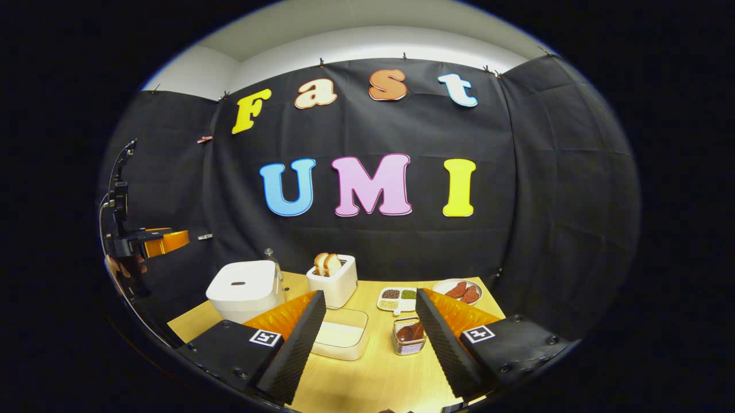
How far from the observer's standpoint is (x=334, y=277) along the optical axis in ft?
1.86

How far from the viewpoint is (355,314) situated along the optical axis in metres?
0.53

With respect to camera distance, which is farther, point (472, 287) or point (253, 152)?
point (253, 152)

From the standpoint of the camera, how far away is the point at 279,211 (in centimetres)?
85.9

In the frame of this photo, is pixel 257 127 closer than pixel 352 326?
No

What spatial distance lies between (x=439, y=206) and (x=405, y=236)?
220mm

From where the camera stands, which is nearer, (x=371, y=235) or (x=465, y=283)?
(x=465, y=283)

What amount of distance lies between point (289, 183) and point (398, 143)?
1.840 feet

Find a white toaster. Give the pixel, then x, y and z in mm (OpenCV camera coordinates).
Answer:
(333, 279), at (-117, 257, 560)

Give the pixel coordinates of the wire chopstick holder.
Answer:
(408, 343)

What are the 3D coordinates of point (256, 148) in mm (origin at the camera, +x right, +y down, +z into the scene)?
(-595, -373, 796)

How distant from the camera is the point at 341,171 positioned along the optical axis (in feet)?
2.66

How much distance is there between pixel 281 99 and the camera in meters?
0.74

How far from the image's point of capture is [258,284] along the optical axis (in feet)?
1.45

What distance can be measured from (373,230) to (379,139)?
478 mm

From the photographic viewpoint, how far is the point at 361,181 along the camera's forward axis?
812 mm

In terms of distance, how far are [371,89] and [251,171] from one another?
789 millimetres

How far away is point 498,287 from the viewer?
81.9cm

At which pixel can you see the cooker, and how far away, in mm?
(244, 290), 402 mm

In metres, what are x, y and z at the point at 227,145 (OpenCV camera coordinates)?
(-0.822, -0.431, 0.767)
